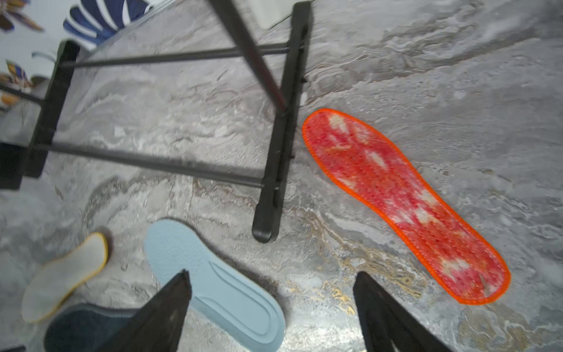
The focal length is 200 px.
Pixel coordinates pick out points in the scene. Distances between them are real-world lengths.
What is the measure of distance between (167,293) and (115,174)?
390 mm

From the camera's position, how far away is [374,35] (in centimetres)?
26.2

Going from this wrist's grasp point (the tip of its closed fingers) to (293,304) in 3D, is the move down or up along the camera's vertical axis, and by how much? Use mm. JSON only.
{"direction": "down", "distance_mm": 96}

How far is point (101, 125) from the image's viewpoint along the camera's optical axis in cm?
40.9

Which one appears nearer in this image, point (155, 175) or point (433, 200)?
point (433, 200)

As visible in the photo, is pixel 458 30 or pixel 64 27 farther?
pixel 64 27

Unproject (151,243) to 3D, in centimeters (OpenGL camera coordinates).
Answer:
(-19.1, -10.4, -31.0)

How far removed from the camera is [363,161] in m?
0.233

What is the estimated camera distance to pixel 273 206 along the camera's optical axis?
0.238 meters

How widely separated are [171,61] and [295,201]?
34.2 cm

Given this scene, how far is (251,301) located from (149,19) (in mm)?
546

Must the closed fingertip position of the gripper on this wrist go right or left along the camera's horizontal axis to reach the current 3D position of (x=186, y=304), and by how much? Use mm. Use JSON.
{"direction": "left", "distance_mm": 41}

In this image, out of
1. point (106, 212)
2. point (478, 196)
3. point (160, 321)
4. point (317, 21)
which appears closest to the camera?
point (160, 321)

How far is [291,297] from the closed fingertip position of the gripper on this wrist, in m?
0.168

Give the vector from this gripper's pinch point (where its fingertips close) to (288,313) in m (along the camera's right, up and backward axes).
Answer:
(0.017, -0.106, -0.139)

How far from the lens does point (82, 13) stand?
0.436 m

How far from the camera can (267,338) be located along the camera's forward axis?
230mm

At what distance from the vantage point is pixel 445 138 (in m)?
0.216

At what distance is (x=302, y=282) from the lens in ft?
0.770

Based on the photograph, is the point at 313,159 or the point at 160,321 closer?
the point at 160,321

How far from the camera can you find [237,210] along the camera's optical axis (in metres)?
0.279

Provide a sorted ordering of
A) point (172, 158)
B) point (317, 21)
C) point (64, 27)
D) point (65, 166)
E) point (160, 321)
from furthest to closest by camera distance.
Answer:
point (64, 27), point (65, 166), point (172, 158), point (317, 21), point (160, 321)

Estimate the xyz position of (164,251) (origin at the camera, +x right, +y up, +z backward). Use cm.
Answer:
(-16.5, -11.2, -29.9)

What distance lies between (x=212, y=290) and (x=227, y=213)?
0.316 feet

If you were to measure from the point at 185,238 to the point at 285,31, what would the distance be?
33.2cm

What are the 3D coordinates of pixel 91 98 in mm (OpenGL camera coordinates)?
(-403, 154, -437)

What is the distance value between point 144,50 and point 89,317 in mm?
466
